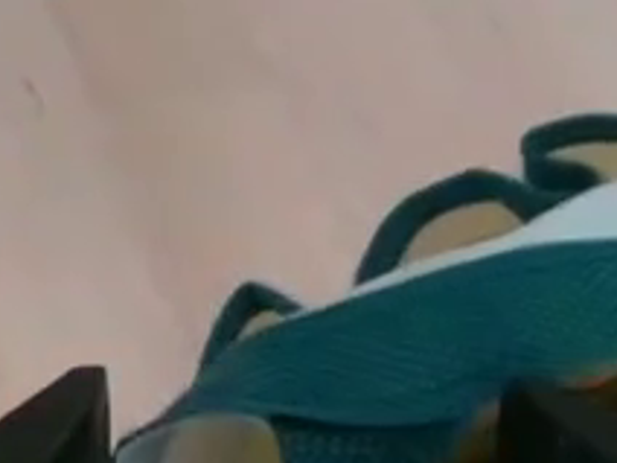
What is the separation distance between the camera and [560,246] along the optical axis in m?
0.123

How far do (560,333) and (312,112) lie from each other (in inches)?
5.66

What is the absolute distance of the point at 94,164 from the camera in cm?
25.3

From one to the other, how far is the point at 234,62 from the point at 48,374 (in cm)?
9.7

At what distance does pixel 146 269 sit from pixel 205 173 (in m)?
0.030

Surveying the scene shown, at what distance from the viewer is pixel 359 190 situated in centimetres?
25.0

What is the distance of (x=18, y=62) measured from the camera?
26.0 cm

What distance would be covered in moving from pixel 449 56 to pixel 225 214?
0.240 ft

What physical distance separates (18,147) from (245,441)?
0.165 metres

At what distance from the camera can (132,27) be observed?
0.859 feet

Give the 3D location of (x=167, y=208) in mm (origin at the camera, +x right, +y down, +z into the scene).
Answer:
(-38, -6, 250)

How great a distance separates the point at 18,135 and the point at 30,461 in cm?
19.2

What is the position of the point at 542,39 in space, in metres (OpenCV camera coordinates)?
(0.061, -0.051, 0.259)

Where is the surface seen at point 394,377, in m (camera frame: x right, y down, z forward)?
(0.010, 0.018, 0.119)

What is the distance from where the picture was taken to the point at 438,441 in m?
0.121

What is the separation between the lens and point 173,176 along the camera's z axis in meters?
0.252

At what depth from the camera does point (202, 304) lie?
0.243 meters

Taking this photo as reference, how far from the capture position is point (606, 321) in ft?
0.401
